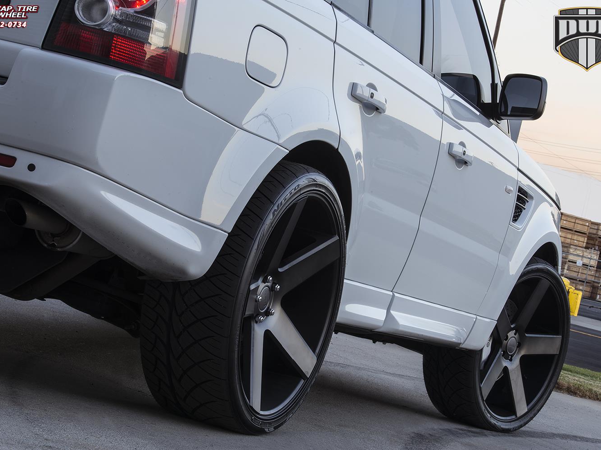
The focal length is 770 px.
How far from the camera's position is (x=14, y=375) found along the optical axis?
2.64 metres

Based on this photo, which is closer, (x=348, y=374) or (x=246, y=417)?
(x=246, y=417)

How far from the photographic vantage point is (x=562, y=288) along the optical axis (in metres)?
4.41

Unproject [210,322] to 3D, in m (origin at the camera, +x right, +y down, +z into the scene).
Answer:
(-0.26, 0.28, 2.19)

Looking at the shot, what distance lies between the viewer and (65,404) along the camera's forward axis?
7.63 feet

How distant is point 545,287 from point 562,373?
3482 millimetres

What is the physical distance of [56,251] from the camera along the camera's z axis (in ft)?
7.09

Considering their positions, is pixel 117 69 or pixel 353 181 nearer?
pixel 117 69

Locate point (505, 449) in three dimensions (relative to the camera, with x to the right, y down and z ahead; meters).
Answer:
(0.95, 1.04, 3.56)

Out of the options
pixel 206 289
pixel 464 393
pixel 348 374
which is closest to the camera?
pixel 206 289

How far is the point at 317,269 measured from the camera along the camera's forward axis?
2563mm

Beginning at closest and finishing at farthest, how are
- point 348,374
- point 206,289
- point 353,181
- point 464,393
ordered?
point 206,289, point 353,181, point 464,393, point 348,374

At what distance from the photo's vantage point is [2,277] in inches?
87.7

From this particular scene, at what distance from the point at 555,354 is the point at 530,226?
837mm

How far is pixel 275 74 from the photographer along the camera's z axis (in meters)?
2.19

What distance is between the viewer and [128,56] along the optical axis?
1873 millimetres

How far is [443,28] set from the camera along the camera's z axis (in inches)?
138

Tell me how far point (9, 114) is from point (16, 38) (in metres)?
0.21

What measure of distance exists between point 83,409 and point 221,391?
0.42 meters

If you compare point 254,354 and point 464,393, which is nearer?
point 254,354

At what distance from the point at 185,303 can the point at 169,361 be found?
0.20m

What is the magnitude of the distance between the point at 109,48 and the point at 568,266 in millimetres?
31132

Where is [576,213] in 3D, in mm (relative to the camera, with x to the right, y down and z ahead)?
(17992, -764, 50414)
